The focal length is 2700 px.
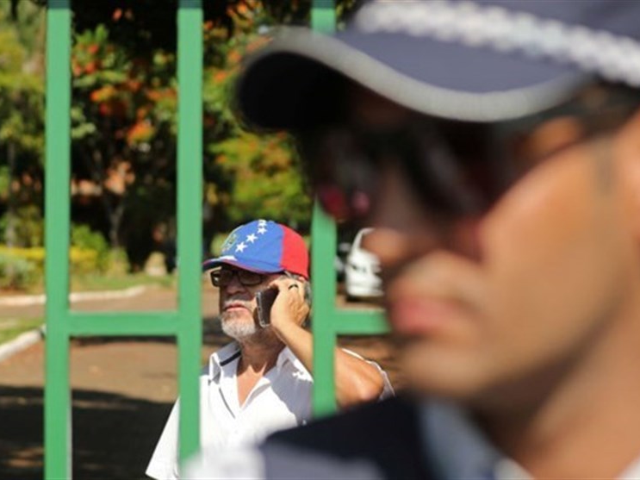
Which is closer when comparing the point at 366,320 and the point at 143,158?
the point at 366,320

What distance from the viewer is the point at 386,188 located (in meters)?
1.93

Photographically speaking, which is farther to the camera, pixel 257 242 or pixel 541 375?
pixel 257 242

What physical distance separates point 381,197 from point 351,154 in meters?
0.07

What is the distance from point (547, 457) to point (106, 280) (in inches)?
2120

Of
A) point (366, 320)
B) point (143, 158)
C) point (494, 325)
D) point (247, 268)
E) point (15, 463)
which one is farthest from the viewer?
point (143, 158)

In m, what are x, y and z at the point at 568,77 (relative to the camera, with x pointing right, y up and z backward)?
(0.17, 0.11, -1.82)

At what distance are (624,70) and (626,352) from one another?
228 millimetres

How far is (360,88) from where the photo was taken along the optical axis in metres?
1.95

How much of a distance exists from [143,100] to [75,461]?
15.9 meters

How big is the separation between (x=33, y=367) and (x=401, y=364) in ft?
83.1

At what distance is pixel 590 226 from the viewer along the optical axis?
6.14 ft

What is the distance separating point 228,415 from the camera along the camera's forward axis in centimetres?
690

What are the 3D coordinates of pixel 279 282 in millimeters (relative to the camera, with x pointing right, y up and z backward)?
(-108, -112, -7200)

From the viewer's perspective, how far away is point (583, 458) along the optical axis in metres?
1.98

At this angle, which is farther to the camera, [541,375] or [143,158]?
[143,158]

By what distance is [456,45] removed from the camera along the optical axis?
1.84 m

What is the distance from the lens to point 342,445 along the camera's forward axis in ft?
6.85

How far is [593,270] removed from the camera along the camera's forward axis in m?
1.88

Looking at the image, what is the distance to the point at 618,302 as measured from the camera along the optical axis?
1.93 m

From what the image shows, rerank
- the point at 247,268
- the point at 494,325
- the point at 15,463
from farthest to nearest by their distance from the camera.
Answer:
the point at 15,463, the point at 247,268, the point at 494,325

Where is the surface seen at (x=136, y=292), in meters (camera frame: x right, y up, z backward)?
(-3.46, -0.99, -50.96)

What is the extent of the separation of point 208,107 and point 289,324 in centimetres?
3834
